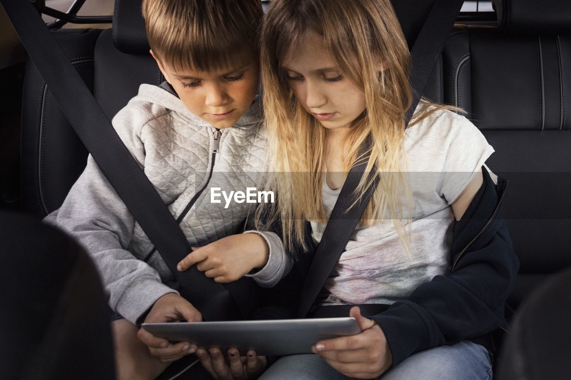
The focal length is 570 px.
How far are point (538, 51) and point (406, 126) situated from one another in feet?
1.74

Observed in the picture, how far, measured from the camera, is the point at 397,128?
2.94ft

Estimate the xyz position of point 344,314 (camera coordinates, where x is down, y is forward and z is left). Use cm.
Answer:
(20, 93, -10)

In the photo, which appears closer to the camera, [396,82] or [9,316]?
[9,316]

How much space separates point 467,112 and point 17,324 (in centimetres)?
101

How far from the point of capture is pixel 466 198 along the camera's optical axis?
2.97 feet

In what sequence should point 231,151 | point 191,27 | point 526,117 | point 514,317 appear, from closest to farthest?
point 514,317, point 191,27, point 231,151, point 526,117

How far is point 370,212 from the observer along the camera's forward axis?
955 millimetres

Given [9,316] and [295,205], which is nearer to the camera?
[9,316]

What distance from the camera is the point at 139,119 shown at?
1.01 meters

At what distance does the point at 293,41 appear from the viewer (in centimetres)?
82

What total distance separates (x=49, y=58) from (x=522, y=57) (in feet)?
3.19

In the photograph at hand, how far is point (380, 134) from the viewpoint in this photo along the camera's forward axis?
2.89 feet

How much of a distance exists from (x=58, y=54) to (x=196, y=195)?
36 cm

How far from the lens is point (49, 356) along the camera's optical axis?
419 mm

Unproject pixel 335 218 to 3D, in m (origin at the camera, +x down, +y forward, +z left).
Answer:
(0.05, 0.93, -0.08)

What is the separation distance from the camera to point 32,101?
131cm

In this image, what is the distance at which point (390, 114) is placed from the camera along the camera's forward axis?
88cm

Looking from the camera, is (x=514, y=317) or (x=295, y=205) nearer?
(x=514, y=317)

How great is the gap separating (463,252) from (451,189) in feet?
0.33

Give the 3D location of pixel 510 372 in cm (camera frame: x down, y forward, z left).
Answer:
(13, 39, -16)

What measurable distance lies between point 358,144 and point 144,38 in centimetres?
57

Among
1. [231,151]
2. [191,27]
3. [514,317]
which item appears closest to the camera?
[514,317]
